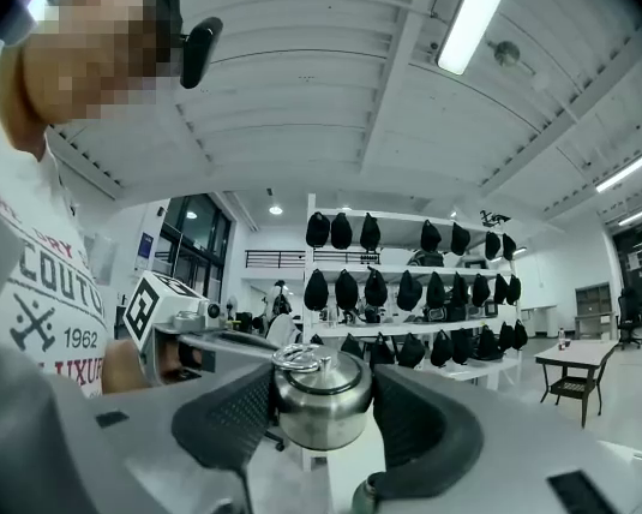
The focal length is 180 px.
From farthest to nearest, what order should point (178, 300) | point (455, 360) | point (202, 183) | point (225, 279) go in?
point (225, 279) → point (202, 183) → point (455, 360) → point (178, 300)

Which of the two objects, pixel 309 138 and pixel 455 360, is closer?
pixel 455 360

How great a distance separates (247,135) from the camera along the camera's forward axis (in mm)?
1707

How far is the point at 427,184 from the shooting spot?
217.4cm

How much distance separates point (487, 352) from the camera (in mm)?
972

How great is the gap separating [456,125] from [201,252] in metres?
6.019

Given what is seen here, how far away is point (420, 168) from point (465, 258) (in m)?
1.312

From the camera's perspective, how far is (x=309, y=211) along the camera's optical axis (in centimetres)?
129.9

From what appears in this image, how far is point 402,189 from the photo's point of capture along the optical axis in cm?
215.5

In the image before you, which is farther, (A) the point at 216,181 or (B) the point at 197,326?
(A) the point at 216,181

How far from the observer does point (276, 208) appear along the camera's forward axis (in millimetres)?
6544

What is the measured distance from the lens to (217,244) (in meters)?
5.916

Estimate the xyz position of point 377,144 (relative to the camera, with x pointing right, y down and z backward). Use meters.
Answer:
(0.551, -1.132, -1.635)

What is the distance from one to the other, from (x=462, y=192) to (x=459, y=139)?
0.867m

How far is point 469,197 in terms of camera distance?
2152mm

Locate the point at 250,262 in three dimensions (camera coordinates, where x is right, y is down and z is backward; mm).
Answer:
(-2843, 189, -7023)

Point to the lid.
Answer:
(329, 374)

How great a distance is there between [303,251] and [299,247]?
8.09 inches
